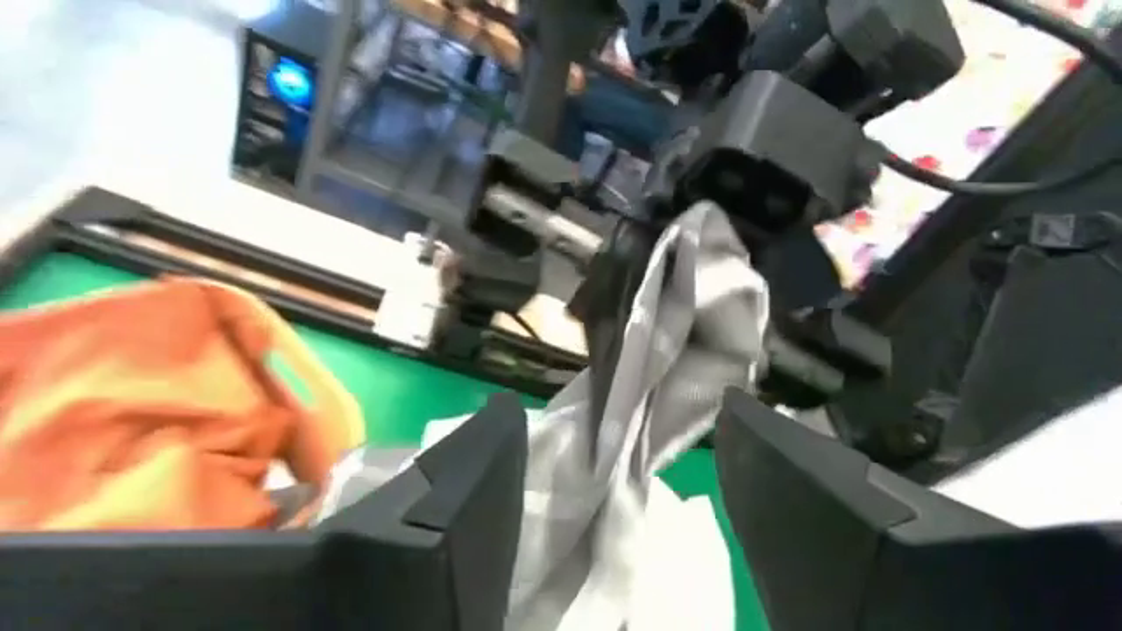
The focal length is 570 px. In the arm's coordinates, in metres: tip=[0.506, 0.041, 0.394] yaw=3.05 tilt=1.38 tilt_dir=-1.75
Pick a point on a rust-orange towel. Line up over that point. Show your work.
Rust-orange towel: at (153, 414)
Going straight down, the gripper lands: below the picture
Offset right in the picture ≈ -0.173 m
Offset up in the picture ≈ 0.164 m
Picture right, in the arm's axes = (cos(yaw), sin(yaw)) = (cos(3.05), sin(3.05)) = (-0.996, 0.091)
Picture up, in the arm's axes = (-sin(yaw), cos(yaw)) = (-0.091, -0.996)
Move = offset right × picture right + offset up × picture up = -0.173 × (-0.996, 0.091) + 0.164 × (-0.091, -0.996) = (0.157, -0.179) m
Goal = tip + move = (0.506, 0.041) + (0.157, -0.179) = (0.663, -0.138) m
Distance to move = √(0.157² + (-0.179)²) = 0.238 m
Lined up before moving (within 0.02 m)? 0.238 ≥ 0.02, so no
